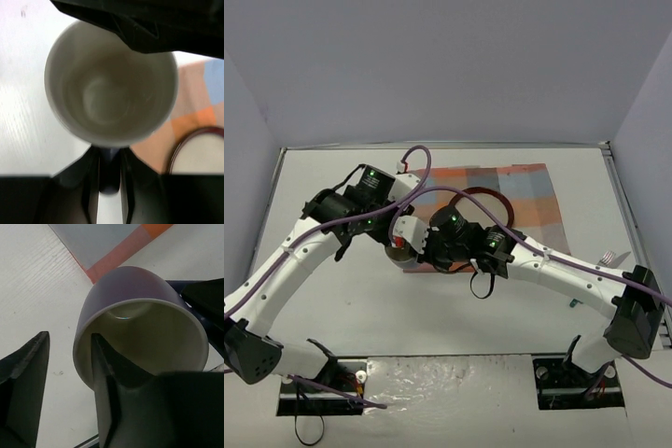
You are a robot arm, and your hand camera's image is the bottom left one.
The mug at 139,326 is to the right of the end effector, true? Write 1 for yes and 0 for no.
1

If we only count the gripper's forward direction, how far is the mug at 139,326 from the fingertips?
0.035 metres.

